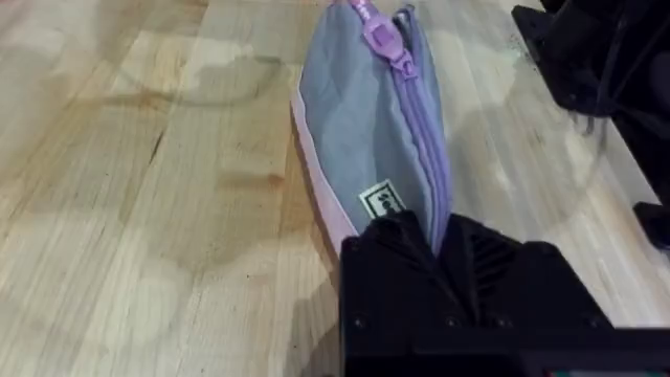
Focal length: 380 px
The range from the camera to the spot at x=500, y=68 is 438 millimeters.
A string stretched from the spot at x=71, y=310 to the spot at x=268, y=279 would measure 102 millimeters.
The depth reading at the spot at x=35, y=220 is 218 millimeters.
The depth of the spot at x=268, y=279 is 230 millimeters.
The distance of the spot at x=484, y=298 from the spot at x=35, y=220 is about 240 millimeters.
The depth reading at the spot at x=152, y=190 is 246 millimeters.
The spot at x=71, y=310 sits 196 millimeters from the camera.
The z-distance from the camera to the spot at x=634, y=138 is 409 millimeters.
